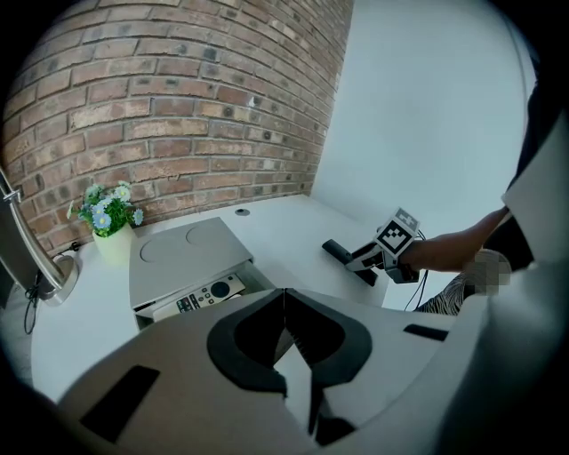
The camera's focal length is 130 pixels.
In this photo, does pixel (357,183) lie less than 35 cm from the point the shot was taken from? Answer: no
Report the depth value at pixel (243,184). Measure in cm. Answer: ~53.1 cm
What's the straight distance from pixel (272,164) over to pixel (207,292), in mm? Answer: ~551 mm
